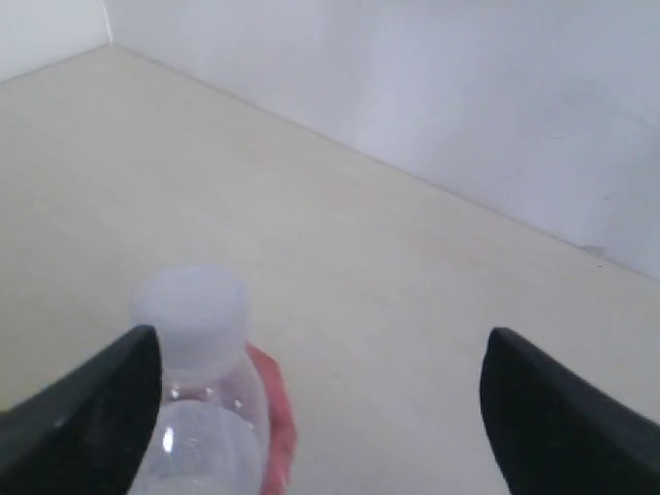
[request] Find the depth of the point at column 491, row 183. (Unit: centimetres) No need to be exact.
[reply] ~60 cm.
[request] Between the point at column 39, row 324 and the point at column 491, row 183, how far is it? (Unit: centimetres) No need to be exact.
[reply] ~49 cm.
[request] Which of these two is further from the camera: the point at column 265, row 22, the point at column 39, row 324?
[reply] The point at column 265, row 22.
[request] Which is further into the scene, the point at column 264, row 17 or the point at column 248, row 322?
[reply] The point at column 264, row 17.
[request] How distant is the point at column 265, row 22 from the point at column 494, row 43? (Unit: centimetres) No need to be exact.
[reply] ~31 cm.
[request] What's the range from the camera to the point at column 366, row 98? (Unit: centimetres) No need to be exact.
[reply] ~65 cm.
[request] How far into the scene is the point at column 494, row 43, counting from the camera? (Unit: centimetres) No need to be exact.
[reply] ~51 cm.
